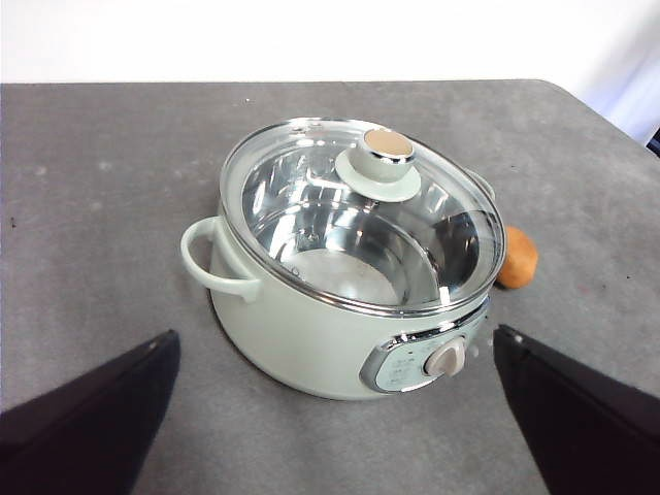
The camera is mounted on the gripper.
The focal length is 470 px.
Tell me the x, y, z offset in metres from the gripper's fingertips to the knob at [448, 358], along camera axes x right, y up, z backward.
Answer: 0.082, -0.055, -0.216
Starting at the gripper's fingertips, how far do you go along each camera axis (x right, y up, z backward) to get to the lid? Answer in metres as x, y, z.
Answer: 0.053, 0.030, -0.356
